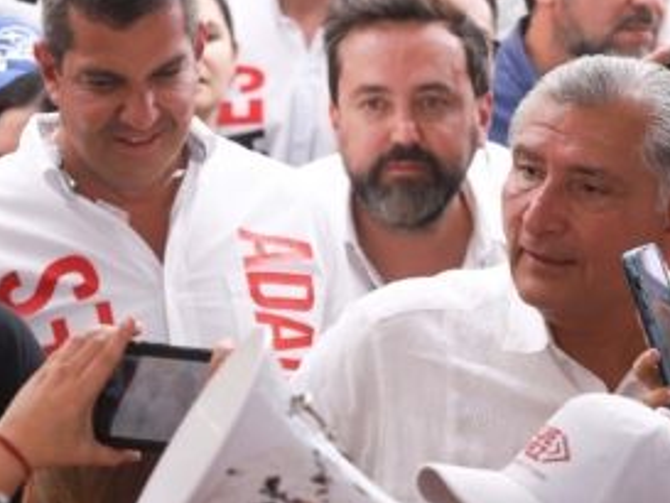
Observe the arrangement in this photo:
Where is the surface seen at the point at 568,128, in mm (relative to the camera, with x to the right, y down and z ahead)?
(425, -224, 5924)

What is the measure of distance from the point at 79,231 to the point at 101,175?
0.12 metres

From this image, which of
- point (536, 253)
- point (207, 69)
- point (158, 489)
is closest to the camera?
point (158, 489)

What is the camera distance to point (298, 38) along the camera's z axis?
884cm

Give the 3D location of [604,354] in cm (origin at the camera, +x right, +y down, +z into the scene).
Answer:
(49, 19, 588)

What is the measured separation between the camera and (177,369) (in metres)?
4.11

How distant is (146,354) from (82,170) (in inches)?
92.9

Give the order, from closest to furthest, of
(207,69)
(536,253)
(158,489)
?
(158,489), (536,253), (207,69)

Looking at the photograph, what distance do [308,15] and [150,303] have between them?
2.50 meters

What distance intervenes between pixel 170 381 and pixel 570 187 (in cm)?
190

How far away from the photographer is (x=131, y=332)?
4.15 m

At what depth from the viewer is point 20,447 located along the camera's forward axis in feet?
13.4

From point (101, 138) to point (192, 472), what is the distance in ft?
9.26

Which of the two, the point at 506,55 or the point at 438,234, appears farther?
the point at 506,55

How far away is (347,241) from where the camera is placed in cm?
681

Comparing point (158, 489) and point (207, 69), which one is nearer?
point (158, 489)

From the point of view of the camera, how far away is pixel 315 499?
364cm

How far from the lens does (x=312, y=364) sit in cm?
594

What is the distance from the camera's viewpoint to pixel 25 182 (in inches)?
255

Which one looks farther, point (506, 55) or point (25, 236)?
point (506, 55)

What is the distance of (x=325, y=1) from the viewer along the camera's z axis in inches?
348

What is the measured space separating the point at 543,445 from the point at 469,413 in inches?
61.6

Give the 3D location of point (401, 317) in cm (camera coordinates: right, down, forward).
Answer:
(12, 12, 588)
